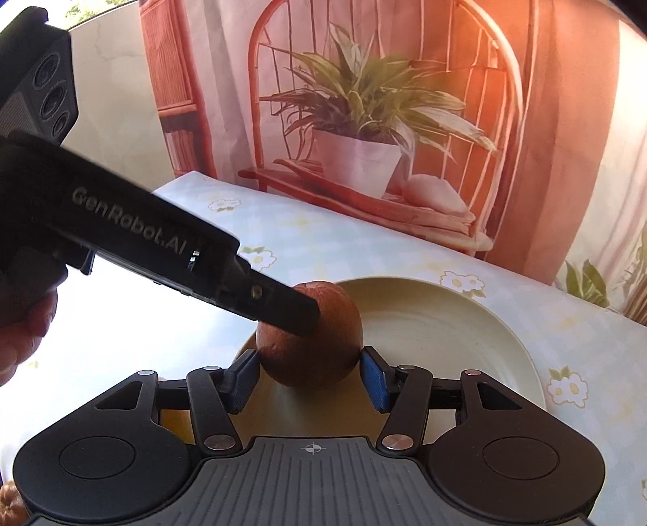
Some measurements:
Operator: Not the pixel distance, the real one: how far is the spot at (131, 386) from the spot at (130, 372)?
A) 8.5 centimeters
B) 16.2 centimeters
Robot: B)
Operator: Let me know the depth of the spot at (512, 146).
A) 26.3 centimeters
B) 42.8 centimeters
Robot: A)
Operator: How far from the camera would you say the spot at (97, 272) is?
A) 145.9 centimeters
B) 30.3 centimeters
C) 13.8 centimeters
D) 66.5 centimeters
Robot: B)
